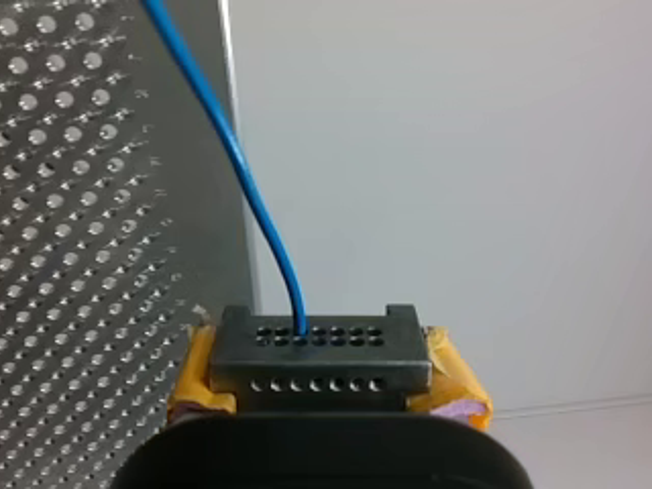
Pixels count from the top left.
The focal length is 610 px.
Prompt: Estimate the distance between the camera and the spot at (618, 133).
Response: around 110.3 cm

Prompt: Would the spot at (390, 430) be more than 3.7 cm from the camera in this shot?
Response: yes

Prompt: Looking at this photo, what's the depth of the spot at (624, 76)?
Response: around 105.2 cm

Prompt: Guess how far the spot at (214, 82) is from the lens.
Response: around 35.0 cm

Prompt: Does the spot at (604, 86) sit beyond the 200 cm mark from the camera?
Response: no

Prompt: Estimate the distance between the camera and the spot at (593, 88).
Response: around 105.4 cm

